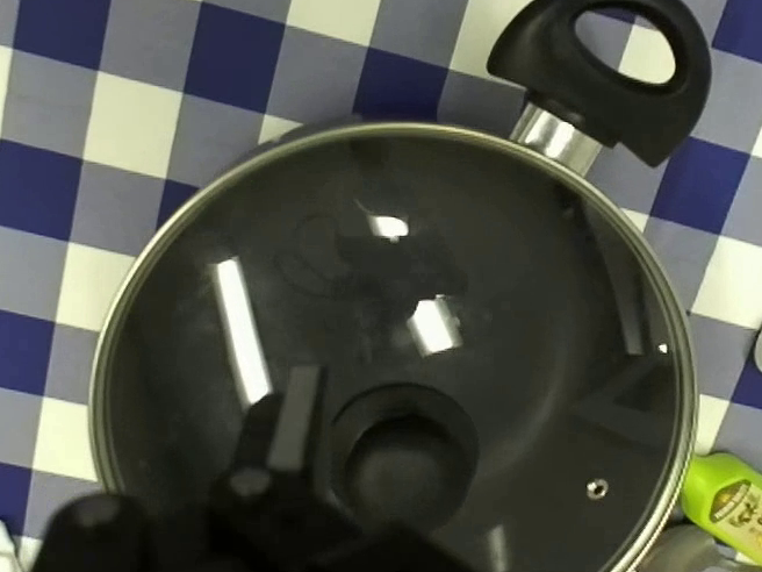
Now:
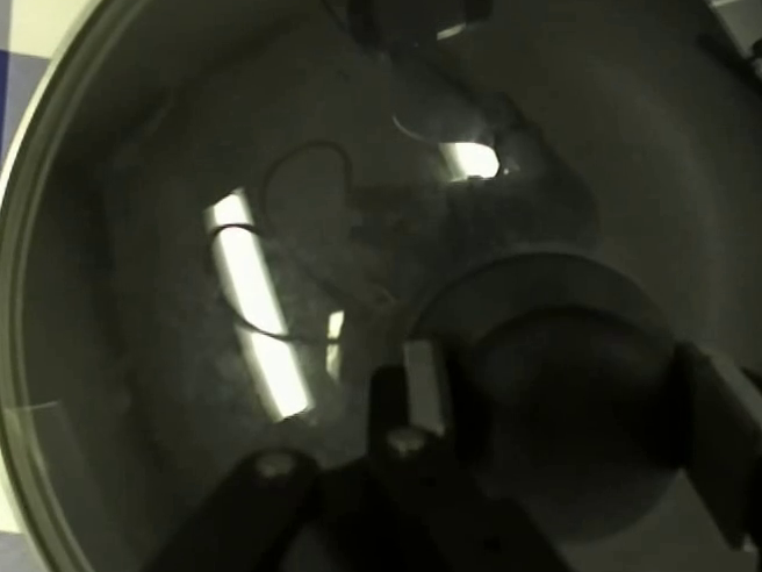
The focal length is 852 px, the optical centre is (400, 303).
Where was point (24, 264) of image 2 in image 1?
[114, 345]
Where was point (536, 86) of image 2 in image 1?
[437, 225]
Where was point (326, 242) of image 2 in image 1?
[293, 312]
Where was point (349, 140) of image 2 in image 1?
[312, 249]
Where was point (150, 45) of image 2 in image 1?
[196, 220]
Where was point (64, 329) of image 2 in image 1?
[129, 375]
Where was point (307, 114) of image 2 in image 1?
[286, 232]
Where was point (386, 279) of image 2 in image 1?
[330, 338]
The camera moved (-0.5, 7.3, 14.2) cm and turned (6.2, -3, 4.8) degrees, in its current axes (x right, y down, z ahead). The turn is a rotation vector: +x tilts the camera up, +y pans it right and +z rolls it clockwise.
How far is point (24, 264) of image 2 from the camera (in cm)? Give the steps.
In image 1: (114, 345)
Lens distortion: small
Corrected for the turn = (114, 345) rotated by (-6.2, 3, -4.8) degrees = (168, 459)
Shift in y = 459 - 264 = 195 px
Pixels from centre = 459 - 303 = 156 px
Depth = (focal length × move down - pixels from centre × move ahead) / shift = (852 × 7.3 - 156 × 14.2) / 195 = (6219.6 - 2215.2) / 195 = 4004.4 / 195 = 20.5 cm
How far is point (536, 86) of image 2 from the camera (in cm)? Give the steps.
In image 1: (437, 225)
Lens distortion: small
Corrected for the turn = (437, 225) rotated by (-6.2, 3, -4.8) degrees = (479, 313)
Shift in y = 313 - 86 = 227 px
Pixels from centre = 313 - 303 = 10 px
Depth = (focal length × move down - pixels from centre × move ahead) / shift = (852 × 7.3 - 10 × 14.2) / 227 = (6219.6 - 142) / 227 = 6077.6 / 227 = 26.8 cm
